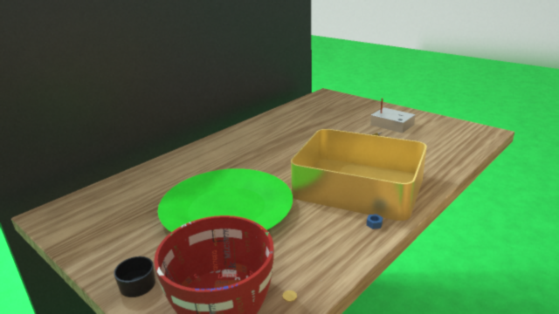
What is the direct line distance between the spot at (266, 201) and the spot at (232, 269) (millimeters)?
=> 195
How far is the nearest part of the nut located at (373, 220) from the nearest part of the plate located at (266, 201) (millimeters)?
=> 138
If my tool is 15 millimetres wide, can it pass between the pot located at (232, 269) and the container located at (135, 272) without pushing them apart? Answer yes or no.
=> Yes.
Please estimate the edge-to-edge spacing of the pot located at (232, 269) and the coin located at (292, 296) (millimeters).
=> 25
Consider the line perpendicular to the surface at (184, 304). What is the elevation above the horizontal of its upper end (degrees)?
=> 7
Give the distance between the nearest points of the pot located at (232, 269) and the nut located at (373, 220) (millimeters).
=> 217
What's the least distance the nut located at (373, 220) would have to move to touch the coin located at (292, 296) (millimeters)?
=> 204
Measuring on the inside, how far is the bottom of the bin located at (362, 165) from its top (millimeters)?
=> 74
